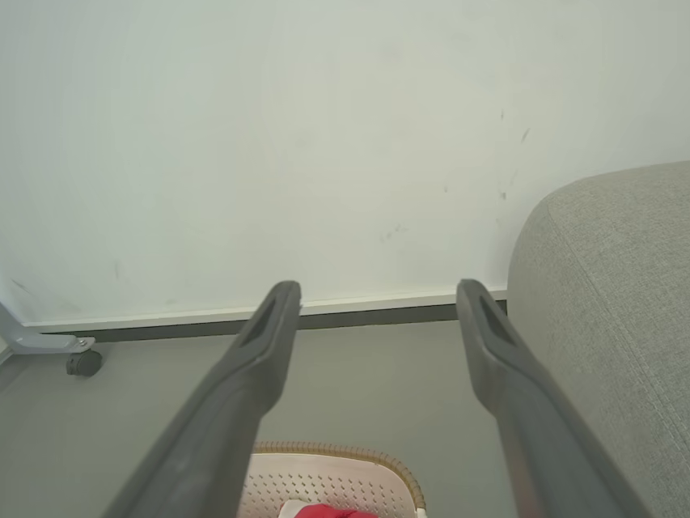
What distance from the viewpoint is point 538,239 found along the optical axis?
16.28 inches

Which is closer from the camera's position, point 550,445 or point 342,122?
point 550,445

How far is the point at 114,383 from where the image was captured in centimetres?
81.5

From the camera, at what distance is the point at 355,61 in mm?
542

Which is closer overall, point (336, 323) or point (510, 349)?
point (510, 349)

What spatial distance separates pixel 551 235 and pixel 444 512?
1.207 feet

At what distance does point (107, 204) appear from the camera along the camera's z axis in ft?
2.436

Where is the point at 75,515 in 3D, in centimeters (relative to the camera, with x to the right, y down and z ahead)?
(-40.1, 38.1, 59.1)

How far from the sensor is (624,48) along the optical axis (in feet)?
1.521

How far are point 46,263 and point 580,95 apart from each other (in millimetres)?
999

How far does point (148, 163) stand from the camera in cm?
68.5

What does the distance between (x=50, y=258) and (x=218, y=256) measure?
0.356 metres

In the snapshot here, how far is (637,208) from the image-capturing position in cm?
33.7

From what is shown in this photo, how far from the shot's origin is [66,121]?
67.4 centimetres

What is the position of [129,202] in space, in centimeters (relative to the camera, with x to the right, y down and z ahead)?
(-37.3, -9.7, 73.2)

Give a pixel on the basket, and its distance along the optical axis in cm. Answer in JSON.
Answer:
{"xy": [327, 473], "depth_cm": 44.8}

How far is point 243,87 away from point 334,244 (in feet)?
0.899

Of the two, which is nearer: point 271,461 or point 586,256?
point 586,256
